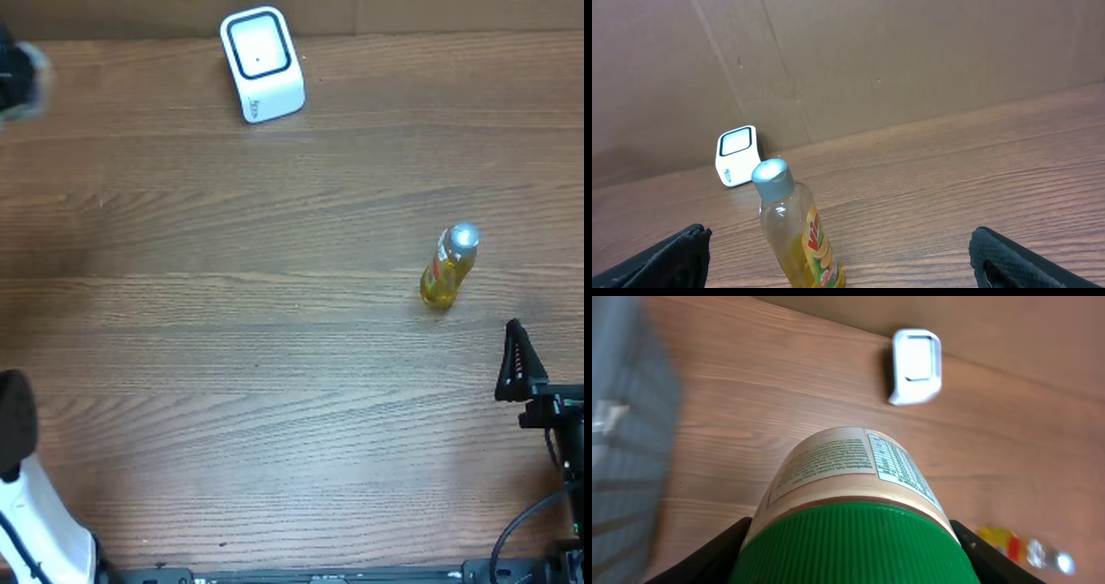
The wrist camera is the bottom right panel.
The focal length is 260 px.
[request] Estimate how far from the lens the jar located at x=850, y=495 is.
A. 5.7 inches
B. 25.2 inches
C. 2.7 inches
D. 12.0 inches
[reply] C
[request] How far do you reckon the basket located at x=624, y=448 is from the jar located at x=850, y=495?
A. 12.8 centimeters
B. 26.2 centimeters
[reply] B
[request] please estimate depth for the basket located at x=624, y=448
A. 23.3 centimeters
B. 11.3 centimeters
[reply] A
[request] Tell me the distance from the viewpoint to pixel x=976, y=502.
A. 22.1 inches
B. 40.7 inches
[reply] A
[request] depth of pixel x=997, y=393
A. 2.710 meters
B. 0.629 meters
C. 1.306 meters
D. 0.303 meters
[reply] B
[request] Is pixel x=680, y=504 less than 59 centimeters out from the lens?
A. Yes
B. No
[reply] A
